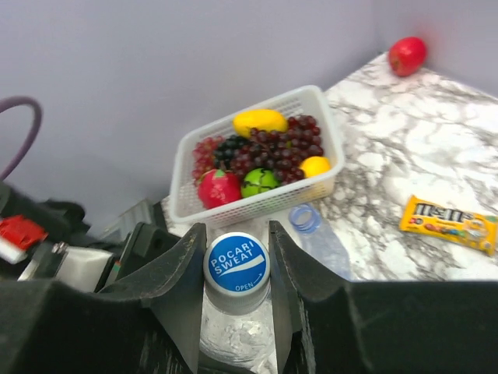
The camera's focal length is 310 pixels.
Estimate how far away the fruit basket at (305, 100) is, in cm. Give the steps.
True size ≈ 35.4 cm
Edges: (171, 189), (339, 133)
Size in the image = √((339 - 171)² + (189 - 133)²) = 177 px
Depth = focal length × true size / size in the image = 310 × 35.4 / 177 = 62.0 cm
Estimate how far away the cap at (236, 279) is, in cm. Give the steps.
True size ≈ 3.5 cm
Edges: (236, 232), (236, 314)
Size in the image = 314 - 232 = 82 px
Depth = focal length × true size / size in the image = 310 × 3.5 / 82 = 13.2 cm
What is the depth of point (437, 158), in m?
0.549
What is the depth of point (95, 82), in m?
0.603
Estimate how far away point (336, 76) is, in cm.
82.5
